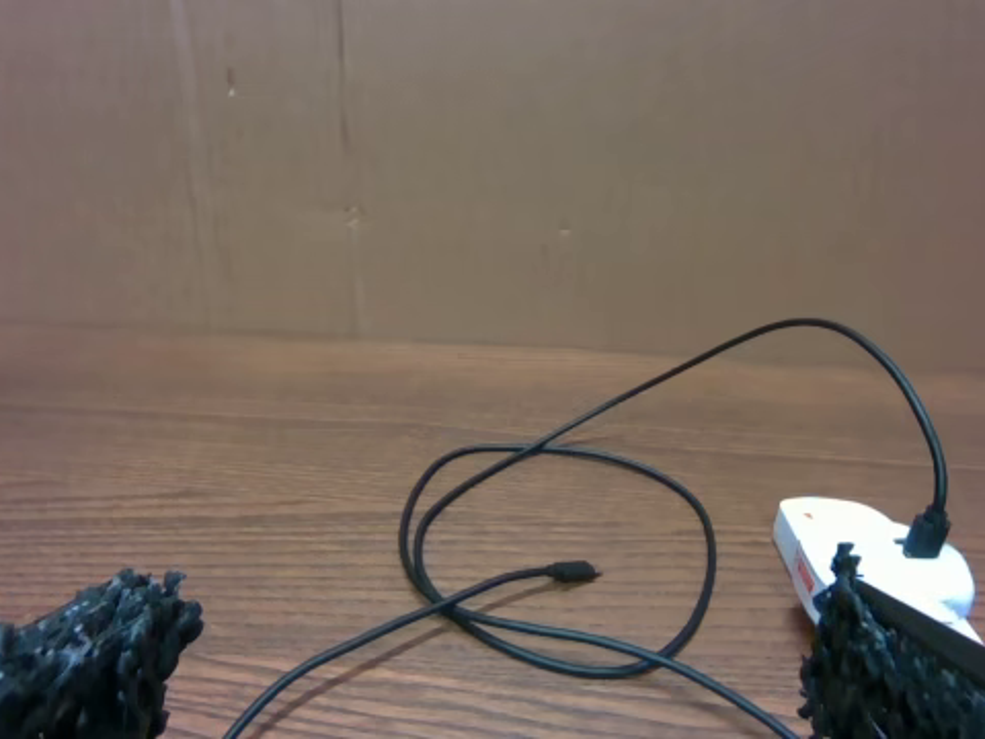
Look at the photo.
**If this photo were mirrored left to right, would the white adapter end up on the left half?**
yes

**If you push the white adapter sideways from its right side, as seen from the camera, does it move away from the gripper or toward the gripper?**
toward the gripper

